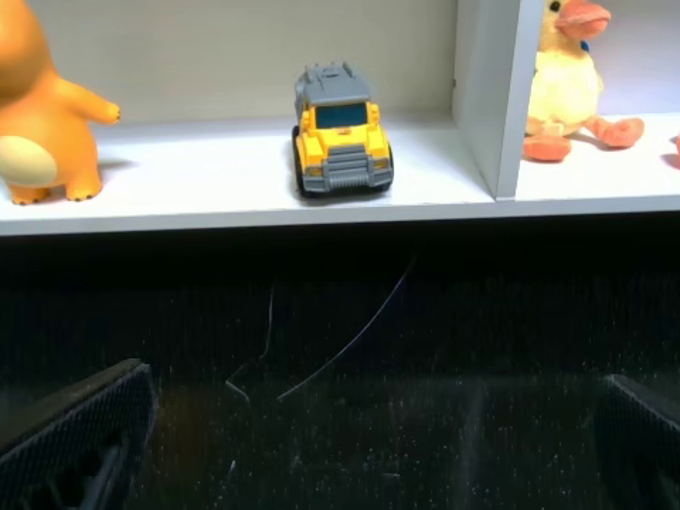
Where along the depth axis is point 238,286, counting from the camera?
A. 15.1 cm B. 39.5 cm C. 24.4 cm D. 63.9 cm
B

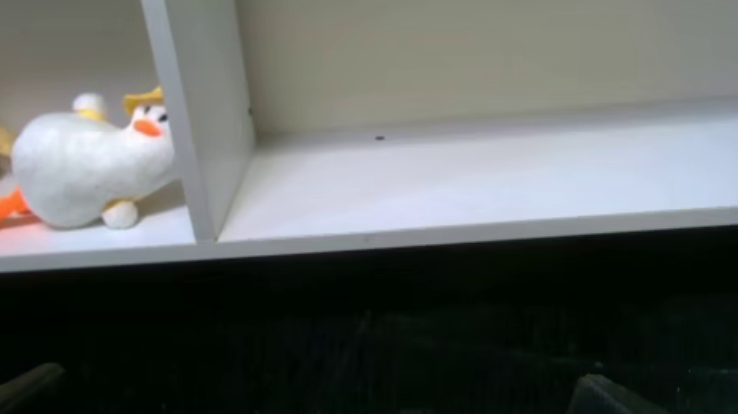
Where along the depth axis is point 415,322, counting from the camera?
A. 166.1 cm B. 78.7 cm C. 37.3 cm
C

